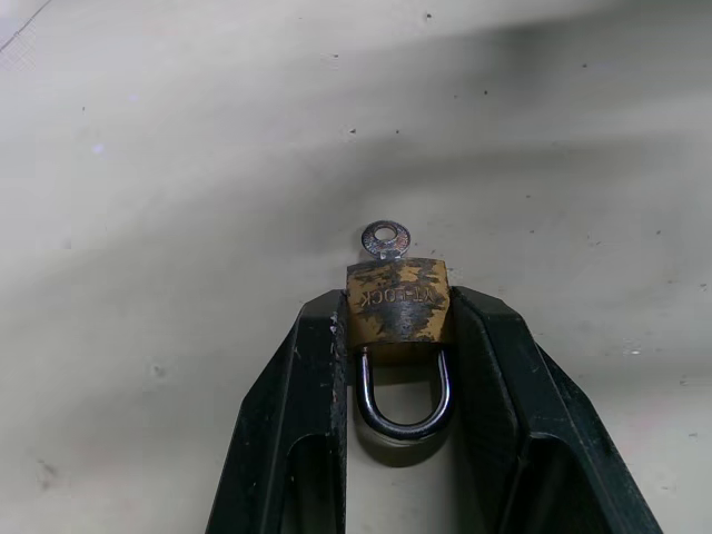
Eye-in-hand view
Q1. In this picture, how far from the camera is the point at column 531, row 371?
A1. 6.6 cm.

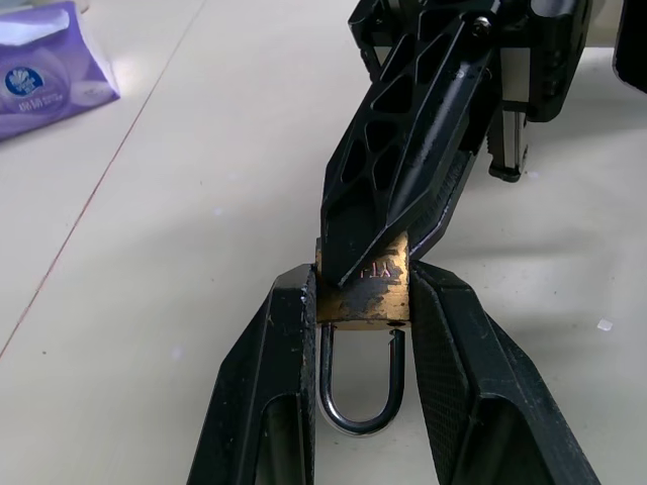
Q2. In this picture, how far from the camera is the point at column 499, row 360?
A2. 6.3 cm.

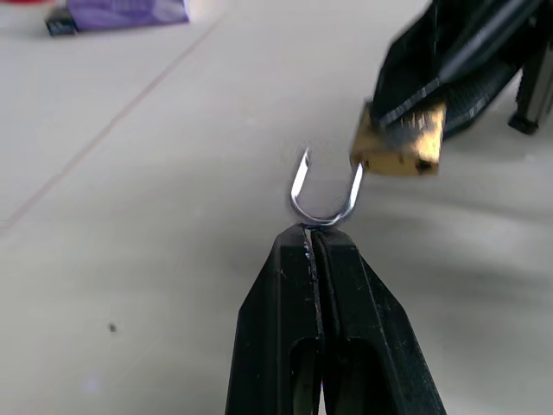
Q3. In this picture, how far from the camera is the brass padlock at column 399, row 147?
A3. 9.3 cm.

